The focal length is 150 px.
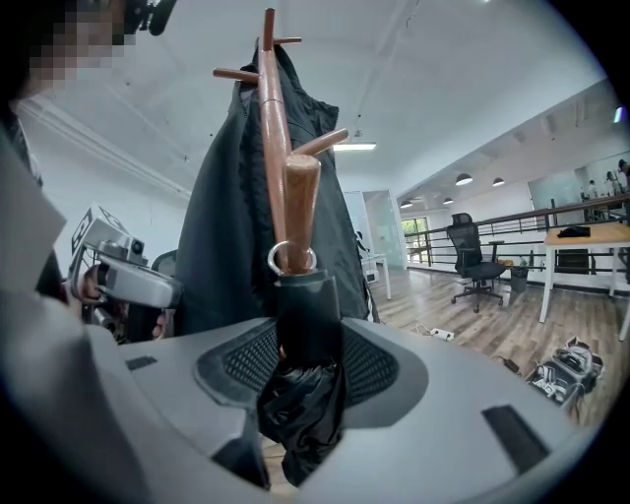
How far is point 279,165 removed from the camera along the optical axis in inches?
5.38

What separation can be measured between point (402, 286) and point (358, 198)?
2.35 m

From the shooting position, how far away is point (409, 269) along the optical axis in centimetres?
367.9

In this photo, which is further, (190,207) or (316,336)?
(190,207)

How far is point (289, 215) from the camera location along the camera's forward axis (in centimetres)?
8.0

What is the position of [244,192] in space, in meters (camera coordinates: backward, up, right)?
(-0.162, 0.066, -0.083)

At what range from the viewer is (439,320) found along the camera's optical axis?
1.30 meters

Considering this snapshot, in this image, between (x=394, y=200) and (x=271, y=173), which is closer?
(x=271, y=173)

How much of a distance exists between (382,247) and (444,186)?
2592 mm

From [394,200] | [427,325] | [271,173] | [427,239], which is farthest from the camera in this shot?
[394,200]

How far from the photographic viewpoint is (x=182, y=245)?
164 mm

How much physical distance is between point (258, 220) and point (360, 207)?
3790 mm

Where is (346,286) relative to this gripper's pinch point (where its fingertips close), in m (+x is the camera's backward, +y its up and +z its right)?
(-0.044, 0.013, 0.040)

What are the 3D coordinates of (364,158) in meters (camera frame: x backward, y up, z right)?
(-3.476, 2.356, 1.320)

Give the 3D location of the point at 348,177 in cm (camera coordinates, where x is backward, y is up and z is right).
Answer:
(-368.2, 187.5, 91.0)

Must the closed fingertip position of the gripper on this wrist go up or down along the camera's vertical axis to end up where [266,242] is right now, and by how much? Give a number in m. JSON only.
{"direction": "up", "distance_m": 0.059}

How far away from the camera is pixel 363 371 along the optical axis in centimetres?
6.4

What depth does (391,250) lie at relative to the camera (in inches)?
153.92

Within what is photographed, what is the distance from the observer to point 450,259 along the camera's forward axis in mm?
2716

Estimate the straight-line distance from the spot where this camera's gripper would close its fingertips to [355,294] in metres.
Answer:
0.07

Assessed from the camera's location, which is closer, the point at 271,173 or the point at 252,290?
the point at 271,173

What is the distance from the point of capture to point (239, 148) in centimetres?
15.2

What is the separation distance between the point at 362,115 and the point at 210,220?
149.16 inches

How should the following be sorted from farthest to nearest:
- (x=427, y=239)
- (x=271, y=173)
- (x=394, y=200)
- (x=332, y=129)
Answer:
(x=394, y=200) → (x=427, y=239) → (x=332, y=129) → (x=271, y=173)

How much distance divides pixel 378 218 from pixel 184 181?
5186 millimetres

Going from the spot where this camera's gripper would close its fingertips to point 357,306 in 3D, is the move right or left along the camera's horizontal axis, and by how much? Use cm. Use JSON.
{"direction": "right", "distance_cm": 5.5}

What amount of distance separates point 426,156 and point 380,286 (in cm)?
306.0
